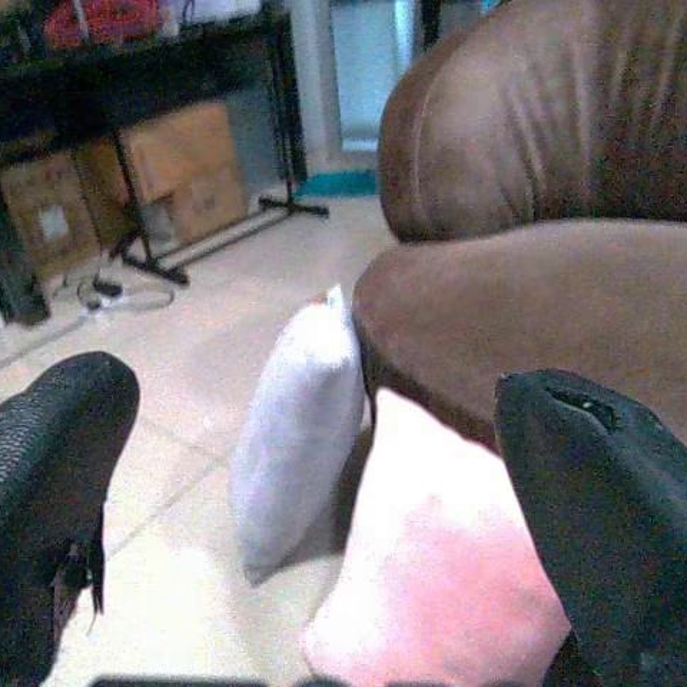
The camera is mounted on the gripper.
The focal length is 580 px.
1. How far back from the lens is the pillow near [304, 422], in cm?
Somewhere near 79.2 cm.
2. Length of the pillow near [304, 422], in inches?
That's around 18.1 in.
